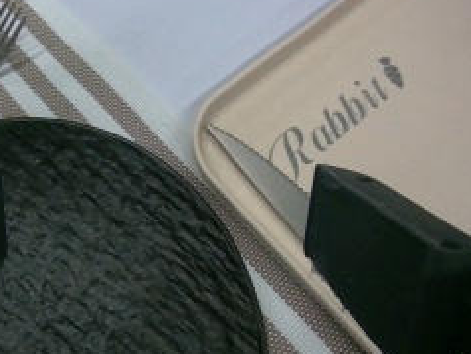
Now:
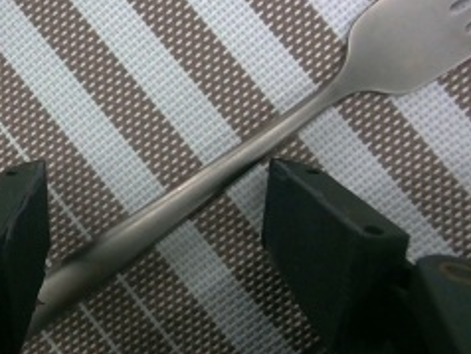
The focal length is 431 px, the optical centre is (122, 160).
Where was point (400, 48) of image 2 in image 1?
out of view
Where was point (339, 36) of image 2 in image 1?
out of view
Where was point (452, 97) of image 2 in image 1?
out of view
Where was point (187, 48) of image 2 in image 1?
out of view
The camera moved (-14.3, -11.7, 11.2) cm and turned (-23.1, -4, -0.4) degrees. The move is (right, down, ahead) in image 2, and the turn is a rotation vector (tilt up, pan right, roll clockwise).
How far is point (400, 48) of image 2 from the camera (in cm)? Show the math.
Match in image 1: out of view, so can't triangulate
Depth ≈ 10.3 cm
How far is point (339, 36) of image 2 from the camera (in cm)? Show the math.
Match in image 1: out of view, so can't triangulate
Depth ≈ 10.6 cm
